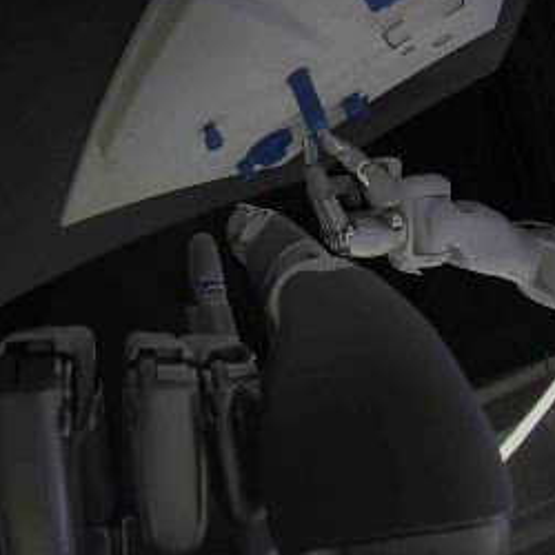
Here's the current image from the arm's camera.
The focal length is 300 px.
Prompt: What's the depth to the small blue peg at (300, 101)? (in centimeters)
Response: 20.3 cm

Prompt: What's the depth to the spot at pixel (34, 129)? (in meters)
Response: 0.117 m

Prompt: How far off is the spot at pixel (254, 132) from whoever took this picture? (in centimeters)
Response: 28.5 cm

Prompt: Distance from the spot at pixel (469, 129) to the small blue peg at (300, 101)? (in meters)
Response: 1.276 m

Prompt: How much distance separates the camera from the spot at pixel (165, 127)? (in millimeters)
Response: 173 mm

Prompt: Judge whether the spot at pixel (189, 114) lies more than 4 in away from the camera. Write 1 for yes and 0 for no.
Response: 1

